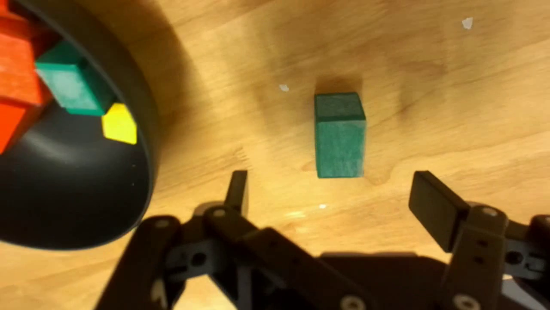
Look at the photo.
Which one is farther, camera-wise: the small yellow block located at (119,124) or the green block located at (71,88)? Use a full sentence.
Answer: Of the small yellow block located at (119,124) and the green block located at (71,88), the one sitting further away is the small yellow block.
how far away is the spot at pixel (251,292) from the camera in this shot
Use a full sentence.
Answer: Measured from the camera, the spot at pixel (251,292) is 0.10 m away.
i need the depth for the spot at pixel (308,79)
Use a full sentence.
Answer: The spot at pixel (308,79) sits 0.20 m from the camera.
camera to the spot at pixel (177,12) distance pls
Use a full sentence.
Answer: The spot at pixel (177,12) is at a depth of 0.18 m.
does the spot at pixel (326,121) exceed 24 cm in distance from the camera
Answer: no
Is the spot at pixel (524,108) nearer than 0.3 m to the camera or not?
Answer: yes
